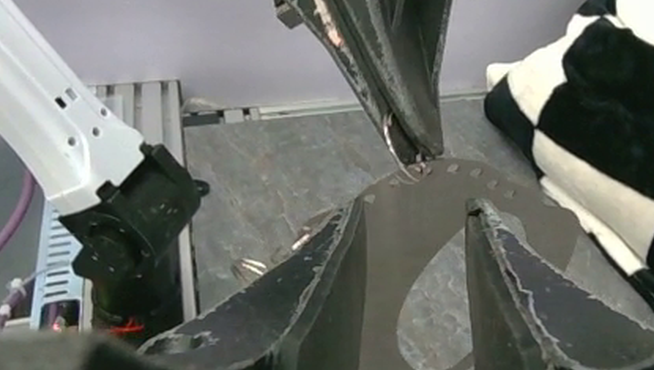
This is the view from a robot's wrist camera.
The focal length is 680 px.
Which is at less depth: pixel (x=263, y=259) or pixel (x=626, y=326)?
pixel (x=626, y=326)

Say the depth of pixel (x=252, y=321). Answer in m.
approximately 0.084 m

How far does pixel (x=574, y=117) lie from the point of view of this shot, in m?
approximately 0.637 m

